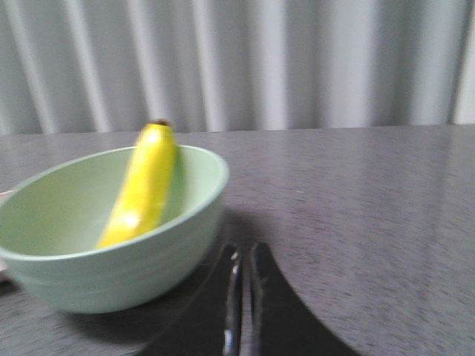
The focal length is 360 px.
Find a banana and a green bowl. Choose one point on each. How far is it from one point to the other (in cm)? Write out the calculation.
Banana: pixel (141, 202), depth: about 35.3 cm
Green bowl: pixel (53, 219), depth: about 36.1 cm
Gap across the image: about 8.9 cm
Depth gap = 36.1 - 35.3 = 0.8 cm
Distance = sqrt(gap across the image^2 + depth gap^2) = sqrt(8.9^2 + 0.8^2) = 8.9 cm
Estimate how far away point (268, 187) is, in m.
0.488
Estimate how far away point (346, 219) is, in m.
0.399
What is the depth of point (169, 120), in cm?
77.3
